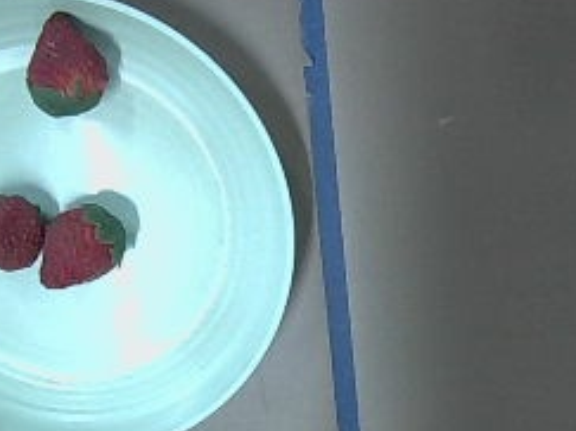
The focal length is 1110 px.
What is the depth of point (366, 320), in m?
0.48
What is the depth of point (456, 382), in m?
0.49
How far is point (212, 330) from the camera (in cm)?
47.4
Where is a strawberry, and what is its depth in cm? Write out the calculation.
Location: (69, 69)
Opposite edges: (38, 36), (89, 108)
Span in pixels = sqrt((89 - 38)**2 + (108 - 36)**2) = 88 px
Actual span ~ 3.2 cm
Depth = focal length * actual span / span in pixels = 1110 * 3.2 / 88 = 40.4 cm
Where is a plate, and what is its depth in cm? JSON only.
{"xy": [100, 370], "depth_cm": 48.5}
